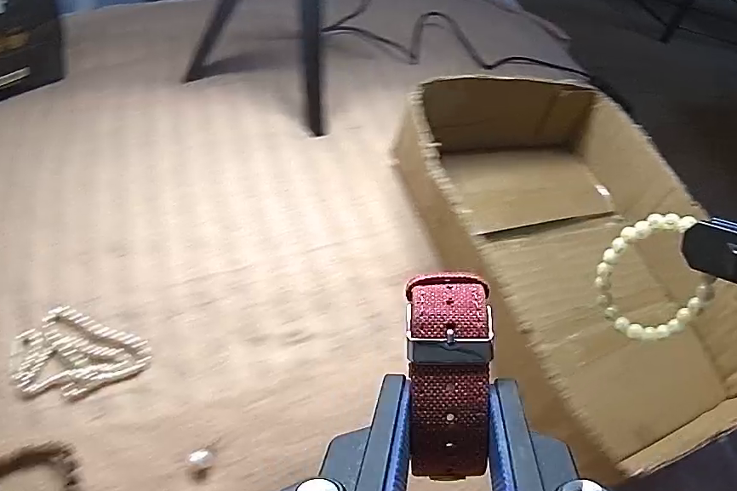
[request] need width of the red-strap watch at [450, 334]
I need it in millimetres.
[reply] I'd estimate 18 mm.
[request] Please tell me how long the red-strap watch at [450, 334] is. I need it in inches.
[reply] That's around 1.9 in.
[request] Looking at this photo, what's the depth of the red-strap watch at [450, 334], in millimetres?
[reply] About 115 mm from the camera.
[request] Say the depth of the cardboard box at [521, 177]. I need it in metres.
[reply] 0.380 m.
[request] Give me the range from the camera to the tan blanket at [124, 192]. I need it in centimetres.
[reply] It's roughly 28.2 cm from the lens.
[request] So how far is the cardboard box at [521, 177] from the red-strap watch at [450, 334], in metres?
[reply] roughly 0.281 m
